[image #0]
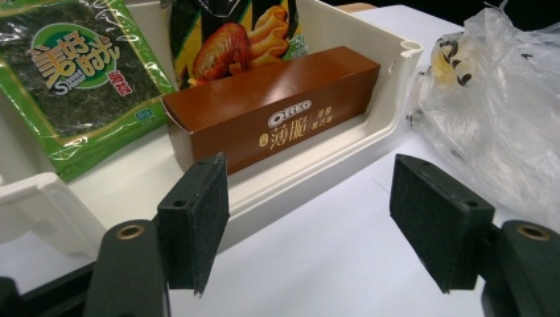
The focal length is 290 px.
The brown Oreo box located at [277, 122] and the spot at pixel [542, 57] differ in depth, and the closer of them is the brown Oreo box located at [277, 122].
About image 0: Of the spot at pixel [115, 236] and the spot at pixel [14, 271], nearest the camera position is the spot at pixel [115, 236].
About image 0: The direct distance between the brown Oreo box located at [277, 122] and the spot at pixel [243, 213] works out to 0.077 m.
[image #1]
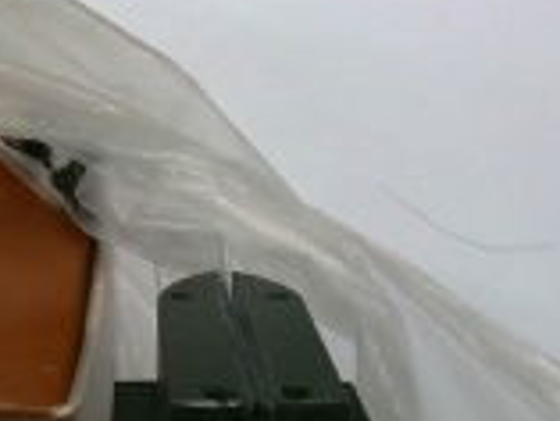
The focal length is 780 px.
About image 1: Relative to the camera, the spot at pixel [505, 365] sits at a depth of 0.188 m.
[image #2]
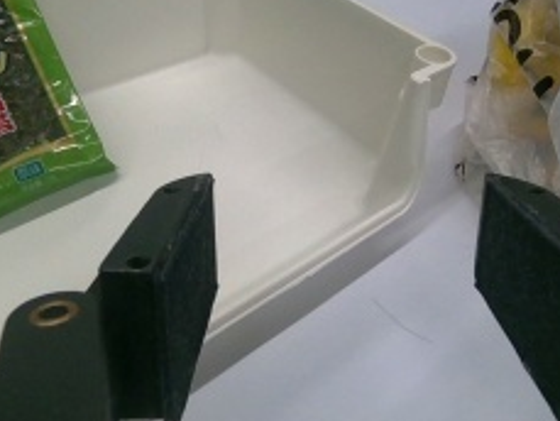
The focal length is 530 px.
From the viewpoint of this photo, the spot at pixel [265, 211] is 0.271 m away.
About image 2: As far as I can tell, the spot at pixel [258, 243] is 0.257 m from the camera.
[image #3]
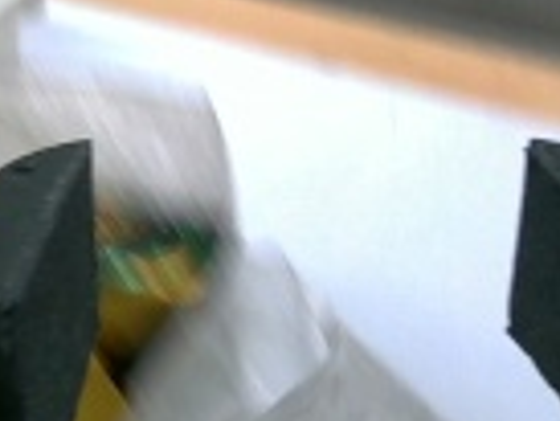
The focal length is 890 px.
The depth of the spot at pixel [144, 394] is 0.149 m.
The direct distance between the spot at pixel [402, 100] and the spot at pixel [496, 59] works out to 0.101 m.
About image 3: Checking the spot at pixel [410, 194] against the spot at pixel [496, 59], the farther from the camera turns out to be the spot at pixel [496, 59].
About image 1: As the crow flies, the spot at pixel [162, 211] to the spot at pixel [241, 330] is 0.050 m.
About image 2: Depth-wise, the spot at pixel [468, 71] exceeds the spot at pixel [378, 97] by 0.101 m.
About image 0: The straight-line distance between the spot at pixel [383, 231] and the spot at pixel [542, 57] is 0.305 m.
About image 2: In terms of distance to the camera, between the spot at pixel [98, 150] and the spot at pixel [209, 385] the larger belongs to the spot at pixel [98, 150].
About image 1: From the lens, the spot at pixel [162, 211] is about 0.143 m away.
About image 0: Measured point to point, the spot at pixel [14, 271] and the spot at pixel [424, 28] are 0.609 m apart.
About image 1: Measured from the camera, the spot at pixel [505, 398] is 0.183 m away.
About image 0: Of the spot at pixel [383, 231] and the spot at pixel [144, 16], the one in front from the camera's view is the spot at pixel [383, 231].
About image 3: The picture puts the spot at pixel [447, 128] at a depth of 0.469 m.
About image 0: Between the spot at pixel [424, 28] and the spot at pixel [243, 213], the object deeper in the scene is the spot at pixel [424, 28].
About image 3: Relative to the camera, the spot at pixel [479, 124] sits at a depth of 0.476 m.
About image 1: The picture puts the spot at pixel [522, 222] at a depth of 0.231 m.
